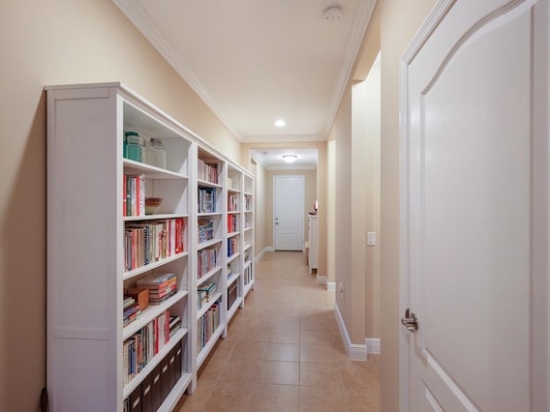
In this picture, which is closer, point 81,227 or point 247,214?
point 81,227

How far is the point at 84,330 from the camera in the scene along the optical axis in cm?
115

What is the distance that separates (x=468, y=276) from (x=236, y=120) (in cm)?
382

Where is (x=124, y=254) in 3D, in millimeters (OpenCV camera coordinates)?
(-747, 242, 1288)

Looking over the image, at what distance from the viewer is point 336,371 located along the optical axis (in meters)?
2.17

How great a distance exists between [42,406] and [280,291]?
332 cm

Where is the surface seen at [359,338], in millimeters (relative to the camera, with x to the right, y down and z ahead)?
(777, 1209, 2368)

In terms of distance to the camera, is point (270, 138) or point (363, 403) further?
point (270, 138)

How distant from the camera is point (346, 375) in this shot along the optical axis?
2.12 m

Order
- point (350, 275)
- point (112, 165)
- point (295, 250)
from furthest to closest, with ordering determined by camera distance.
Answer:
point (295, 250), point (350, 275), point (112, 165)

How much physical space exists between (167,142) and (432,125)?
1.67 meters

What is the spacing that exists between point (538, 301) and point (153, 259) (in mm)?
1609

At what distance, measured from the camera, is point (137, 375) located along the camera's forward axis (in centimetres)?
136

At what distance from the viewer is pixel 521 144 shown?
54 centimetres

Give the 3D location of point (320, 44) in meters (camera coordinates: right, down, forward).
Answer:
(0.38, -1.35, 2.16)

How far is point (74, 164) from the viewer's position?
3.80 ft

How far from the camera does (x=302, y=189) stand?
309 inches

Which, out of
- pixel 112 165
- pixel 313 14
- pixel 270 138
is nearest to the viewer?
pixel 112 165

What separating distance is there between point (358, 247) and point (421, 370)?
4.73 feet

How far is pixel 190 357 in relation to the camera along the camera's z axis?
1.92 m

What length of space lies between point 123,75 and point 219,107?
186 cm

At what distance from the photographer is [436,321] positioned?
2.84ft

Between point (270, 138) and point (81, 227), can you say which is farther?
point (270, 138)
